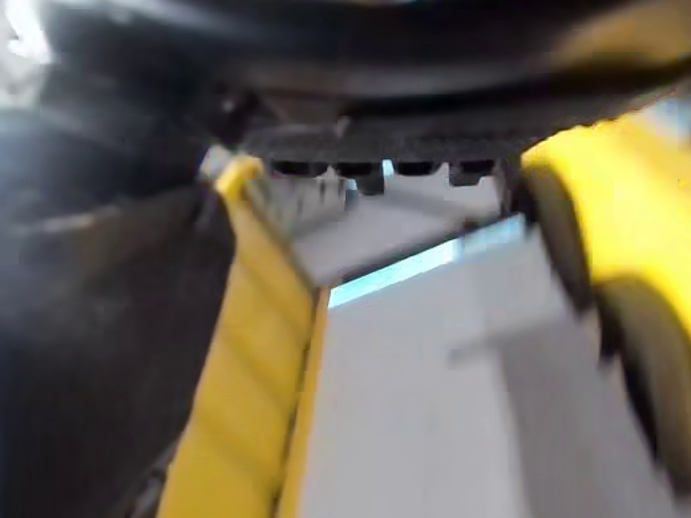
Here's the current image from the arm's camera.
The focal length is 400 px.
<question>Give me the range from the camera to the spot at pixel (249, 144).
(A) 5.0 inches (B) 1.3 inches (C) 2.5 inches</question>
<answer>(C)</answer>
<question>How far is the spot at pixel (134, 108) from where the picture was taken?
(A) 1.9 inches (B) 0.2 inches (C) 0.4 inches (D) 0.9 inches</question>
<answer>(A)</answer>
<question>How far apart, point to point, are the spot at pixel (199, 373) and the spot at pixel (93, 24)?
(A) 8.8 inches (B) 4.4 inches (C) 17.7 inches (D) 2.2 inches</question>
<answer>(D)</answer>
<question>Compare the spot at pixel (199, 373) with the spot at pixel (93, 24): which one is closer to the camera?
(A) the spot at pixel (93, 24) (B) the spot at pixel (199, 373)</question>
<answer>(A)</answer>
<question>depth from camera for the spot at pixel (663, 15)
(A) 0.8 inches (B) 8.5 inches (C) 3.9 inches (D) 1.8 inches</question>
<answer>(D)</answer>
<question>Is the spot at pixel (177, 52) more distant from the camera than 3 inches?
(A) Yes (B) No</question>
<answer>(B)</answer>
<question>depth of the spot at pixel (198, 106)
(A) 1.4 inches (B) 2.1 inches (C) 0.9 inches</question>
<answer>(B)</answer>
